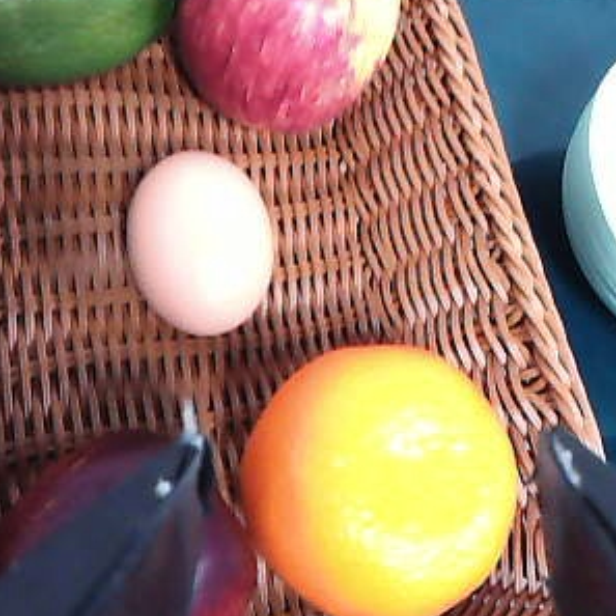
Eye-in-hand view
If this photo were printed as a transparency, would the egg at (198, 222) appear on the right or left when viewed face-down?
Answer: Right.
To move the egg at (198, 222) toward the frame edge it is already nearest, should the wrist yaw left or right?
Answer: Right.
